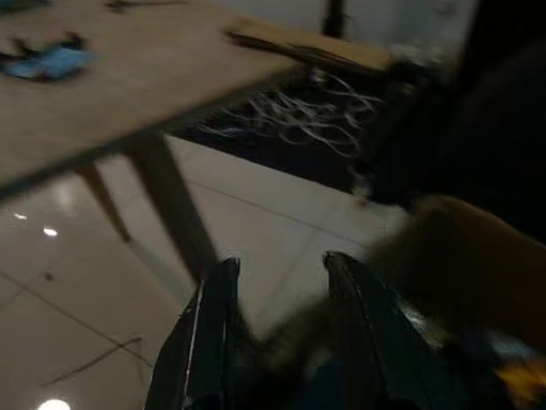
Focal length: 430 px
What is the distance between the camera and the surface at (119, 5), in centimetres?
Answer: 48.1
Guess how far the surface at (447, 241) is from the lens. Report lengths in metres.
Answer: 0.486
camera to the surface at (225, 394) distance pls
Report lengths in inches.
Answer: 2.7
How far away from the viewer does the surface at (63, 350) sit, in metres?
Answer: 0.960
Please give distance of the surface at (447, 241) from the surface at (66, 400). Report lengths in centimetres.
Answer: 81.6
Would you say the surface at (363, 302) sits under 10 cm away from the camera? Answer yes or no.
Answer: yes
